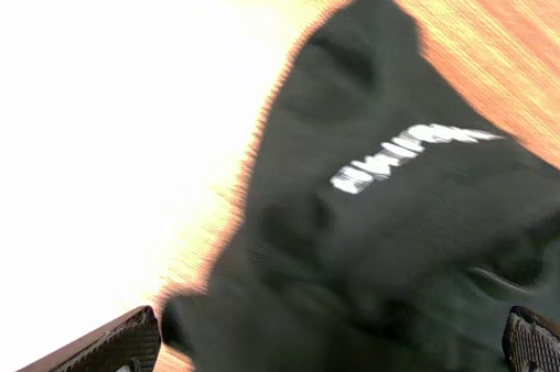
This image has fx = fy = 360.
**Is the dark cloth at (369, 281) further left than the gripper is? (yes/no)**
no

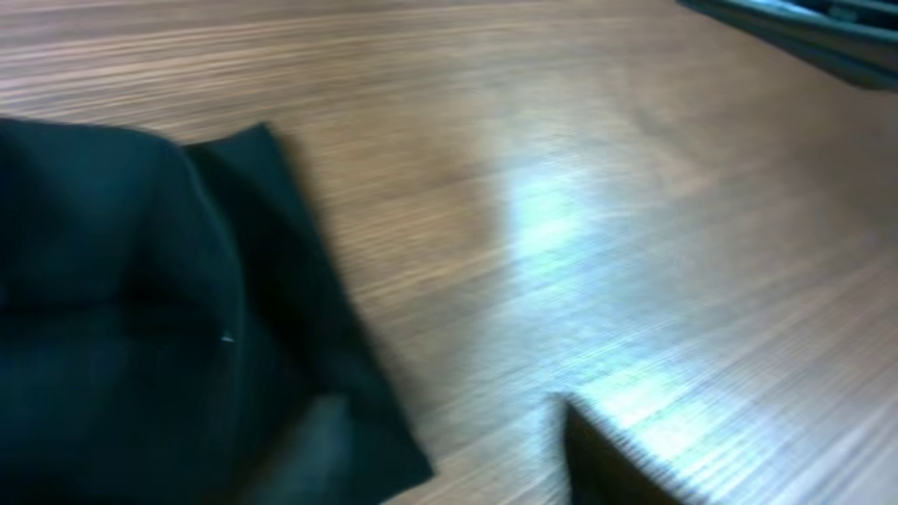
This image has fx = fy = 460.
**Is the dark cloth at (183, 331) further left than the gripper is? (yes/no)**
yes

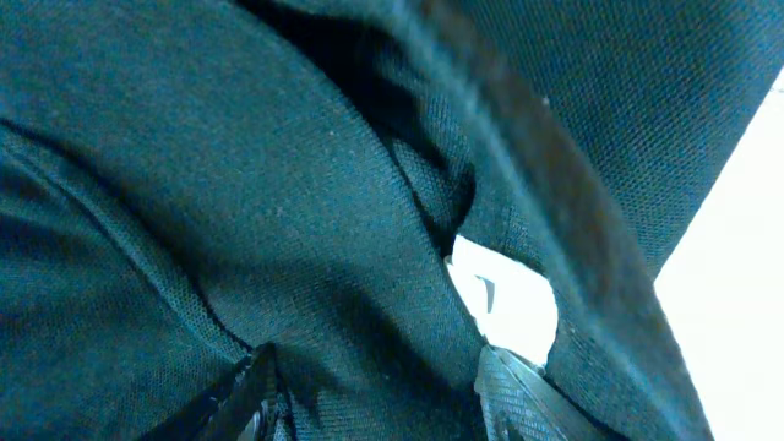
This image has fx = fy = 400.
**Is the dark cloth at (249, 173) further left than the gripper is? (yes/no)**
yes

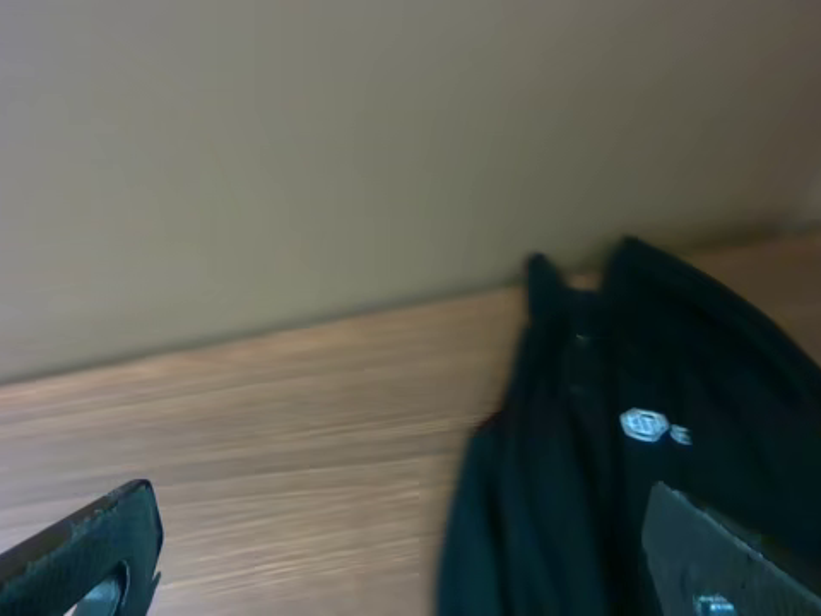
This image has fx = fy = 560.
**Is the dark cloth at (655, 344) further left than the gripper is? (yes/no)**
no

